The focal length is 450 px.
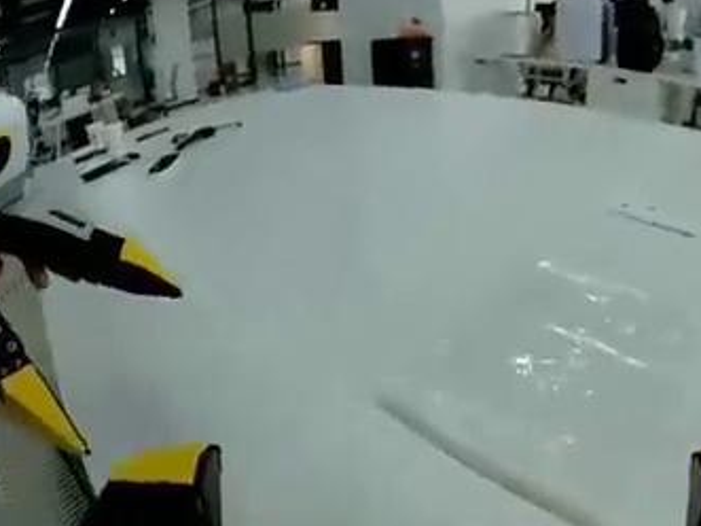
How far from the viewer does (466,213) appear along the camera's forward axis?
0.538 metres

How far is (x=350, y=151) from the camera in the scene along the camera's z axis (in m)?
0.825

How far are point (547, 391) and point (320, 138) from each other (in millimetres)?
782

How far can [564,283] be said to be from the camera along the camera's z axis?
0.381 meters

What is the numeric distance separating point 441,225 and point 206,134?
33.12 inches

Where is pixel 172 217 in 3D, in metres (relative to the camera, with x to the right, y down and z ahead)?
(-0.275, -0.065, 0.647)

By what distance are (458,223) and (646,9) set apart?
2292mm

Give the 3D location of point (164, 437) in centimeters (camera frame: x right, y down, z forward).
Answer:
(-13.7, 12.2, 28.3)

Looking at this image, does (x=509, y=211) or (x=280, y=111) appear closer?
(x=509, y=211)

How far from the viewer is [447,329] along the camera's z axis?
0.349m

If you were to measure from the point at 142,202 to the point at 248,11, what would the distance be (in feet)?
20.052

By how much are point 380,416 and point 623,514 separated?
0.534 feet

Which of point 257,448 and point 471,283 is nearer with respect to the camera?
point 257,448

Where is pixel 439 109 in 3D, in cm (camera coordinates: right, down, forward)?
(22.3, -40.3, 111.0)

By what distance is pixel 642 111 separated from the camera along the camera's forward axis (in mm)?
1855

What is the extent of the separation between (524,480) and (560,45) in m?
2.500

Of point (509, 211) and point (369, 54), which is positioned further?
point (369, 54)

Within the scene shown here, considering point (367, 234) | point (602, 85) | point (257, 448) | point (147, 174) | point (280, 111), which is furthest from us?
point (602, 85)

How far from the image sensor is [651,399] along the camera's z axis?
24.3 centimetres

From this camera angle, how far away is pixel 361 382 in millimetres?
312

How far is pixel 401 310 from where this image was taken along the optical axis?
38.0 centimetres

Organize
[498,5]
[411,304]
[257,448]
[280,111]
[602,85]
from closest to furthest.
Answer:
[257,448] → [411,304] → [280,111] → [602,85] → [498,5]

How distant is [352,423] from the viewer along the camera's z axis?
281mm
